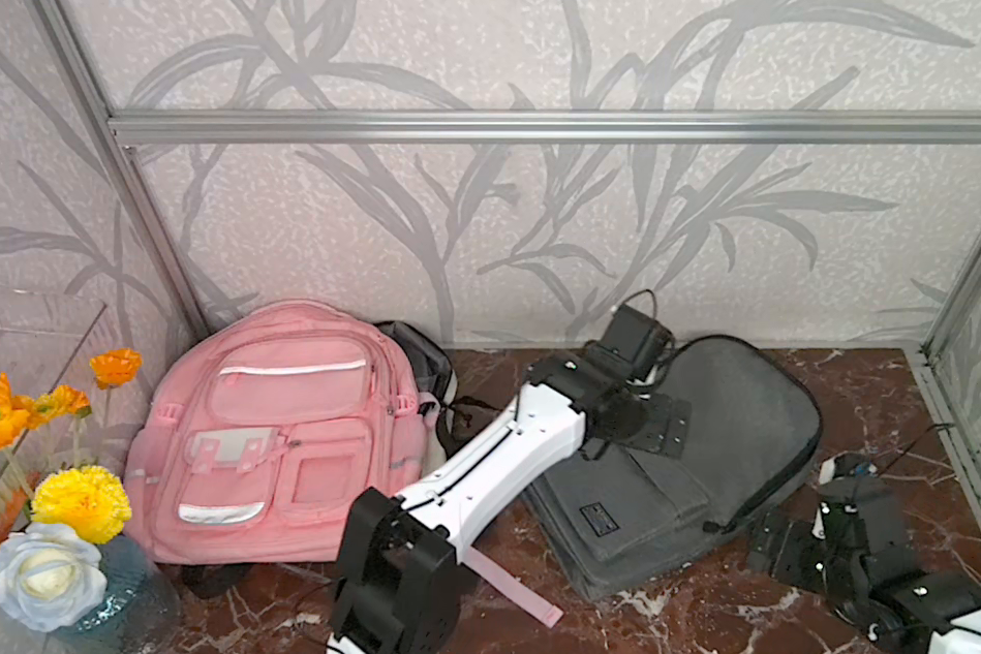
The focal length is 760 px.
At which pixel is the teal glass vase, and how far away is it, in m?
(141, 601), 0.859 m
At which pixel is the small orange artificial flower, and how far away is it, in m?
(117, 366), 0.751 m
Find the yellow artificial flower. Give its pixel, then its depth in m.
(91, 499), 0.683 m
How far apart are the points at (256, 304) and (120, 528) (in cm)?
58.2
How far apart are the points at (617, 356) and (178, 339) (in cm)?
78.7
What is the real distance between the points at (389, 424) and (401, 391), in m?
0.08
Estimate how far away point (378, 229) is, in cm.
110.7
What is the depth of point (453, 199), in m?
1.07
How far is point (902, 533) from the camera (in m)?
0.65
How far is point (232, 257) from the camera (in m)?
1.13
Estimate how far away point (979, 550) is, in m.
1.00
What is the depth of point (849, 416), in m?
1.16
